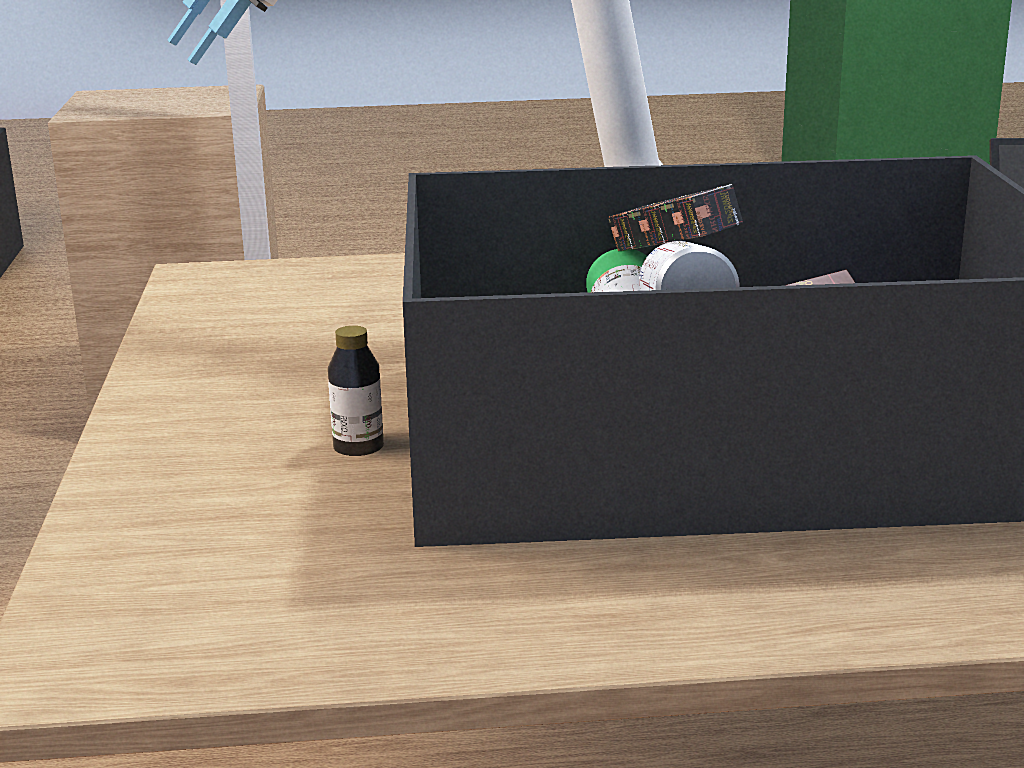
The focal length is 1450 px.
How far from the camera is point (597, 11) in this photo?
1566 mm

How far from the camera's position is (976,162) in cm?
151.9

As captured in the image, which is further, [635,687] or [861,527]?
[861,527]

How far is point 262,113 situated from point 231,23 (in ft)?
4.17

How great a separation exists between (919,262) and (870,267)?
5.4 centimetres

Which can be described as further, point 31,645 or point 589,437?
point 589,437

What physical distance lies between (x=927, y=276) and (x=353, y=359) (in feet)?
2.12

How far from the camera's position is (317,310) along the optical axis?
1778 millimetres

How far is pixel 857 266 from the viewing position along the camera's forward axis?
1.57 m

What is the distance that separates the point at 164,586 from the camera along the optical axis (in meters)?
1.18

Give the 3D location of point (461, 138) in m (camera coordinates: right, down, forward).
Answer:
(-0.183, -0.889, 5.267)

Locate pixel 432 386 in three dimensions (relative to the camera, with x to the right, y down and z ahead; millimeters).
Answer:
(-64, 2, 1174)

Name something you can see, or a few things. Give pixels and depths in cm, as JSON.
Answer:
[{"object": "box", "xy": [677, 219], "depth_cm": 135.5}]

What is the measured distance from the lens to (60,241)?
4182 mm

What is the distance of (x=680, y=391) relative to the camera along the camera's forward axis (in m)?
1.19

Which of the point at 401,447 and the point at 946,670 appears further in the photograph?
the point at 401,447

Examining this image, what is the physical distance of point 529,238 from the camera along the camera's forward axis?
1.54 meters

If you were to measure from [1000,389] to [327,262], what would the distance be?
1007 mm
